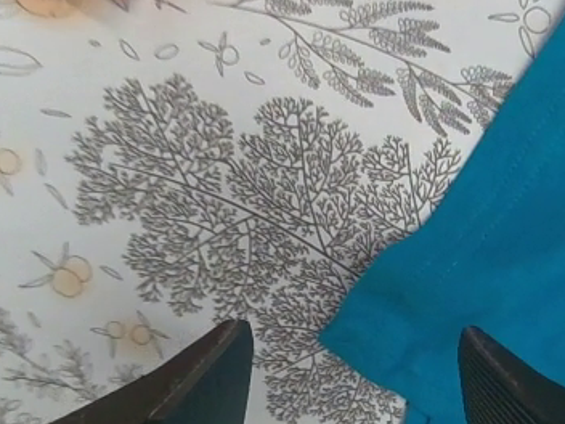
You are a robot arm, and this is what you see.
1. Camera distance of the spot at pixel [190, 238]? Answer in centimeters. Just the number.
21.3
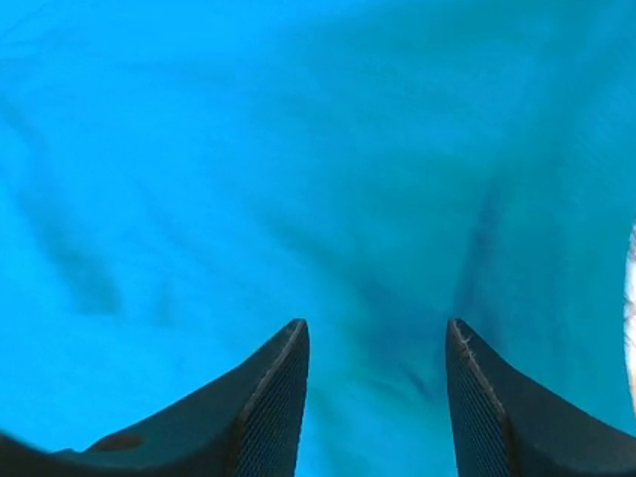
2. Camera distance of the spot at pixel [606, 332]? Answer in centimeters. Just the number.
17.6
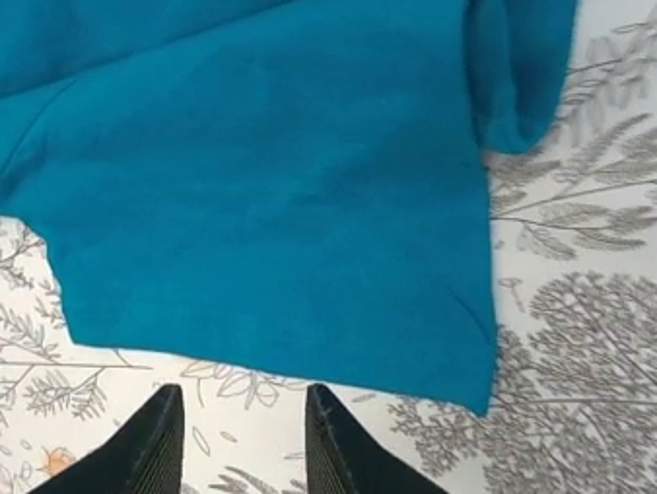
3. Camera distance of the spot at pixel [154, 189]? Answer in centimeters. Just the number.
26.7
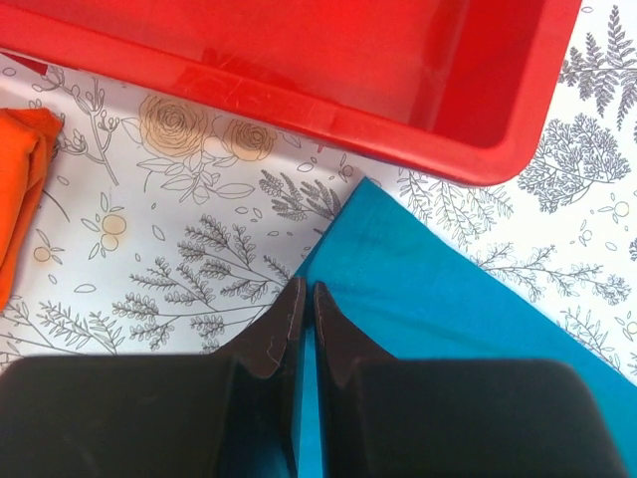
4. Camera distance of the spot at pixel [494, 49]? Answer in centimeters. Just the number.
16.7
